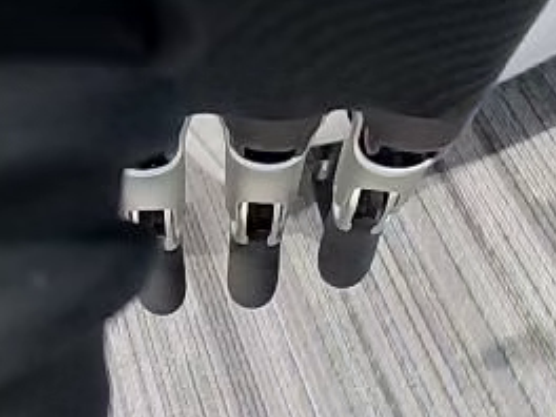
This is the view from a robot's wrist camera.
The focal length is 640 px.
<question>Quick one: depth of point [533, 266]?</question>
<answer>59.1 centimetres</answer>
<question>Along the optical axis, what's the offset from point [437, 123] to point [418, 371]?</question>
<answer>46.5 centimetres</answer>
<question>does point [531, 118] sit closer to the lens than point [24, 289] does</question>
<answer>nope</answer>
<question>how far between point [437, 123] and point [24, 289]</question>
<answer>7.9 centimetres</answer>
